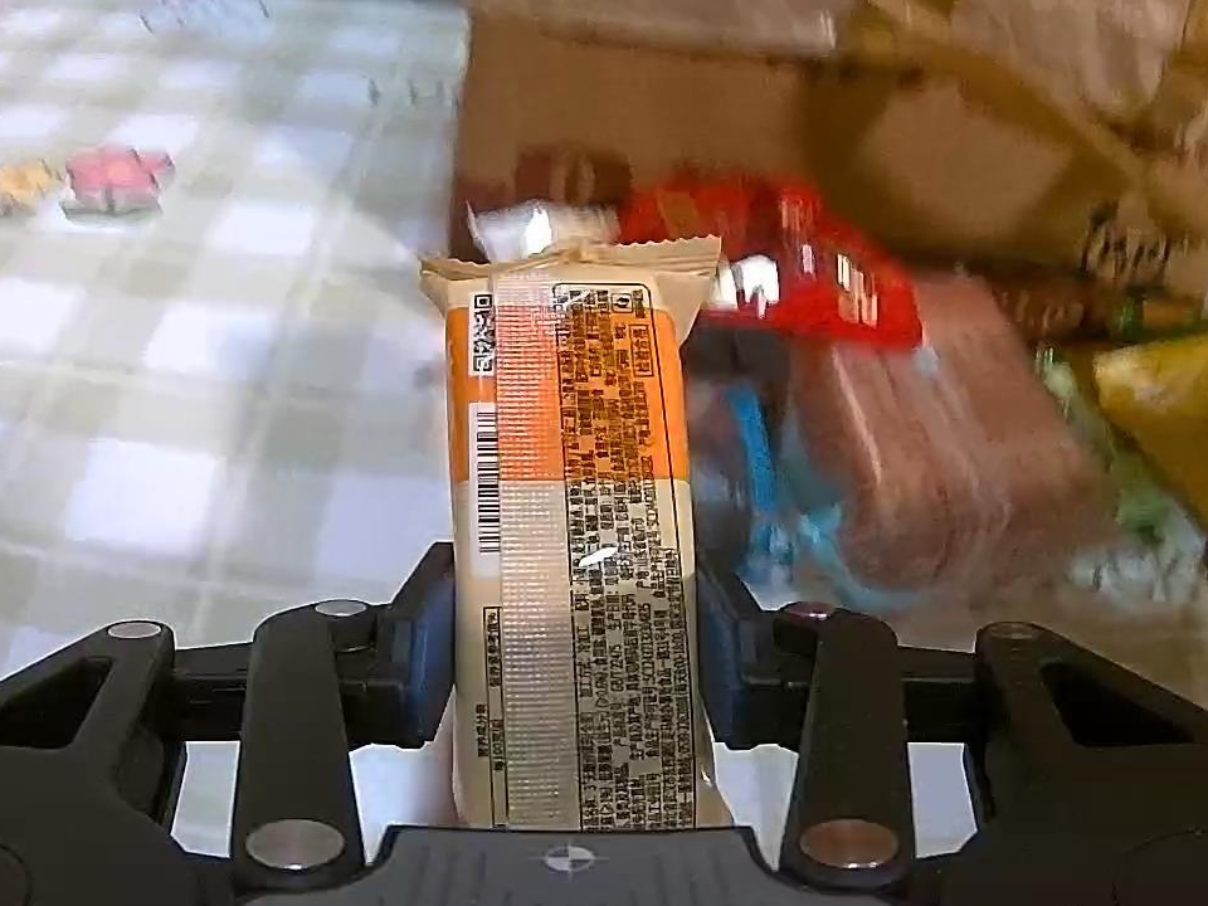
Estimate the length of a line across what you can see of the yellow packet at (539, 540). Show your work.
Actual size ≈ 3.3 cm
Edge pixels: (455, 544), (693, 533)
Size in the image = √((693 − 455)² + (544 − 533)²) = 238 px
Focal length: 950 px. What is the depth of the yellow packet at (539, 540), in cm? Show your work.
Distance = focal length × actual size ÷ size in the image = 950 × 3.3 ÷ 238 = 13.2 cm
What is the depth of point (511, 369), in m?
0.140
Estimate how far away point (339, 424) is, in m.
0.245
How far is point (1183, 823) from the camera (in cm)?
5.4
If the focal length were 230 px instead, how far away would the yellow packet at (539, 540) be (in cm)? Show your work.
Distance = focal length × actual size ÷ size in the image = 230 × 3.3 ÷ 238 = 3.2 cm
